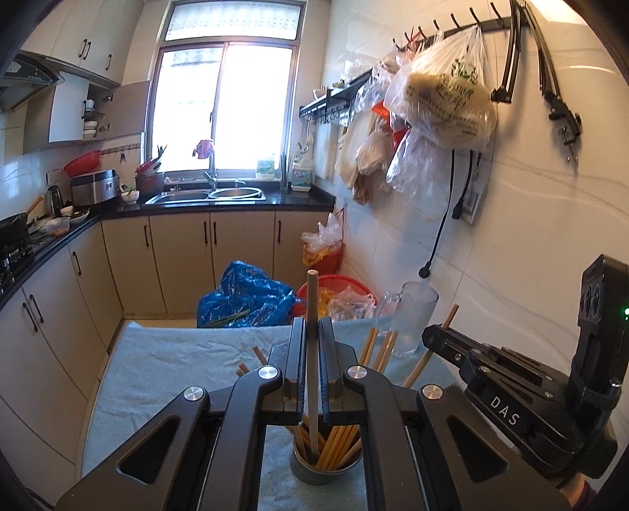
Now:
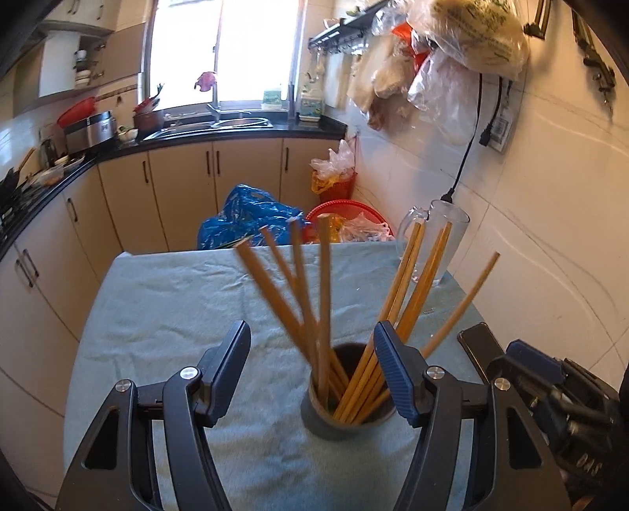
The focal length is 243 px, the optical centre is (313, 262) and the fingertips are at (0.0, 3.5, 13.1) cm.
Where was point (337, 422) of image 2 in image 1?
[319, 470]
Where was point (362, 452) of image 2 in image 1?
[341, 495]
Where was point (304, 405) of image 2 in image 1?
[292, 459]
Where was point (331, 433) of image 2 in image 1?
[315, 479]
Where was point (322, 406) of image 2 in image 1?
[304, 460]
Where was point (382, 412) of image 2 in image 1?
[354, 459]
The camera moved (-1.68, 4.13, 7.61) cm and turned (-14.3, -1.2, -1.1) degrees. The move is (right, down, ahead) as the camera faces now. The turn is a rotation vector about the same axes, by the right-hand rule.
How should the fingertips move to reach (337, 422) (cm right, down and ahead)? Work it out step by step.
In image 1: (319, 470)
Lens distortion: too large to triangulate
Estimated depth ≈ 15.6 cm
Right of the camera ≈ 1.9 cm
Down from the camera ≈ 12.3 cm
From the fingertips = (right, down, depth) − fingertips = (1.9, 12.3, 15.6) − (0.0, 3.5, 13.1) = (1.9, 8.8, 2.5) cm
Between the fingers? no
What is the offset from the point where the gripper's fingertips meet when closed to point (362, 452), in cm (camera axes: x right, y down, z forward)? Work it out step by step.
In image 1: (341, 495)
Lens distortion: too large to triangulate
Estimated depth ≈ 20.4 cm
Right of the camera ≈ 5.5 cm
Down from the camera ≈ 21.2 cm
From the fingertips = (right, down, depth) − fingertips = (5.5, 21.2, 20.4) − (0.0, 3.5, 13.1) = (5.5, 17.7, 7.3) cm
Between the fingers? no
